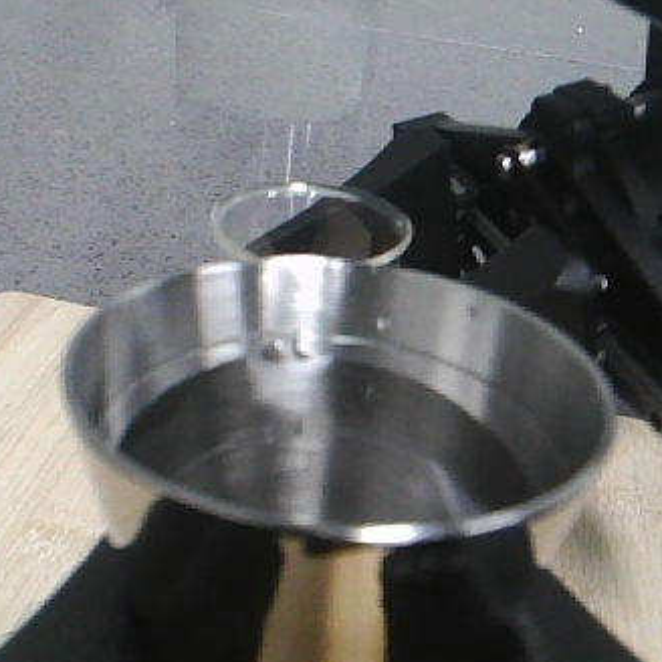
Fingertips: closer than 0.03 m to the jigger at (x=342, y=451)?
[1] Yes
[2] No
[1]

